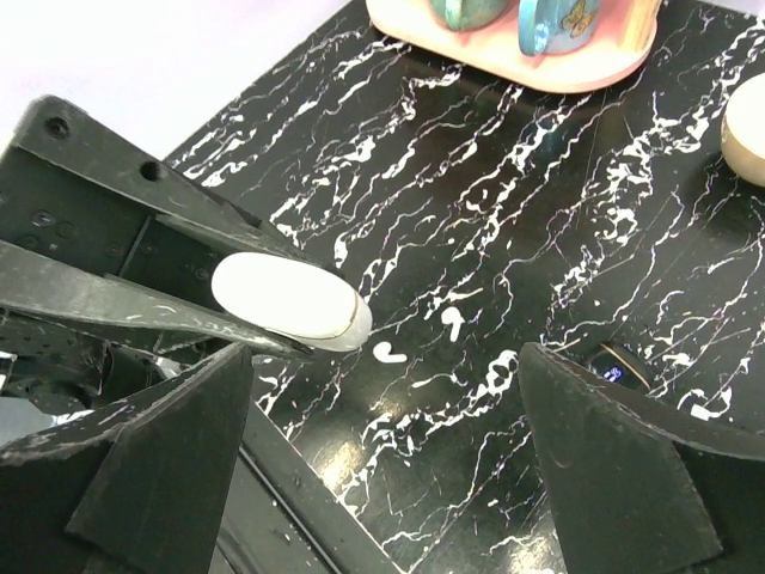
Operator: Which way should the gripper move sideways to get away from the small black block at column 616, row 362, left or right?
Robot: left
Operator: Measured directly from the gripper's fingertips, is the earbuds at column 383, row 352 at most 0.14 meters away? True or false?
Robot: false
